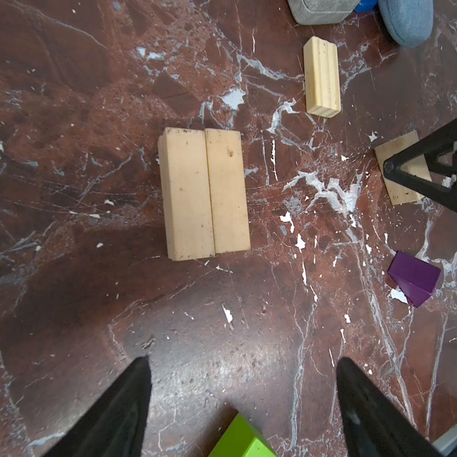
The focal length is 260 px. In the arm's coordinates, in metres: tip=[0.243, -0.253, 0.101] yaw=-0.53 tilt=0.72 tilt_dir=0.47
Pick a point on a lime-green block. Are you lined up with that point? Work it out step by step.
Lime-green block: pixel (240, 441)
Spot straight below the gripper: (186, 322)
Error right in the image ≈ 0.033 m
Error up in the image ≈ -0.070 m
Image right, in the arm's axes = (cos(yaw), sin(yaw)) = (cos(-0.53), sin(-0.53)) = (0.863, -0.506)
Image up, in the arm's axes = (-sin(yaw), cos(yaw)) = (0.506, 0.863)
Move = error right × image right + error up × image up = 0.033 × (0.863, -0.506) + (-0.070) × (0.506, 0.863) = (-0.007, -0.077) m
New position = tip + move = (0.243, -0.253) + (-0.007, -0.077) = (0.236, -0.330) m
Distance to move = √((-0.007)² + (-0.077)²) = 0.077 m
Lined up (within 0.02 m)? 0.077 ≥ 0.02, so no
